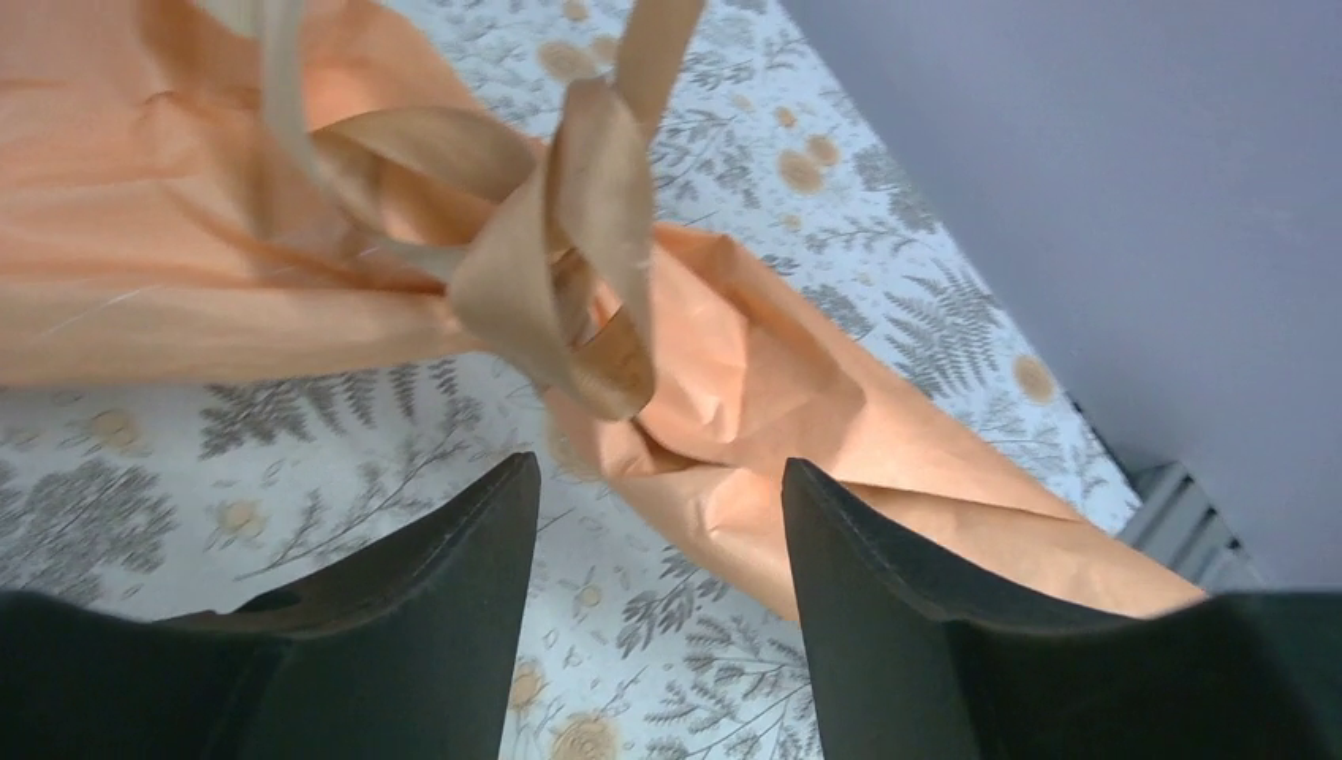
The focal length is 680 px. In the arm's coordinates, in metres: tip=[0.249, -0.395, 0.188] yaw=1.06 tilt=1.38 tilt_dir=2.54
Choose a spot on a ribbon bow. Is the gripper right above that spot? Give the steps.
Ribbon bow: at (580, 197)
Going straight down, the gripper lands at: (493, 605)
Gap right in the image: about -0.030 m (measured in the arm's xy plane; from this camera angle, the point appears right of the landing spot)
Gap up in the image: about 0.051 m
Image right, in the arm's axes = (cos(yaw), sin(yaw)) = (cos(1.06), sin(1.06)) = (0.489, 0.872)
Image up, in the arm's axes = (-sin(yaw), cos(yaw)) = (-0.872, 0.489)
Move = gap right * image right + gap up * image up = -0.030 * (0.489, 0.872) + 0.051 * (-0.872, 0.489) = (-0.059, -0.001) m
Goal = tip + move = (0.249, -0.395) + (-0.059, -0.001) = (0.190, -0.396) m
Length of the move = sqrt((-0.059)^2 + (-0.001)^2) = 0.059 m
Lined up (within 0.02 m)? 0.059 >= 0.02, so no
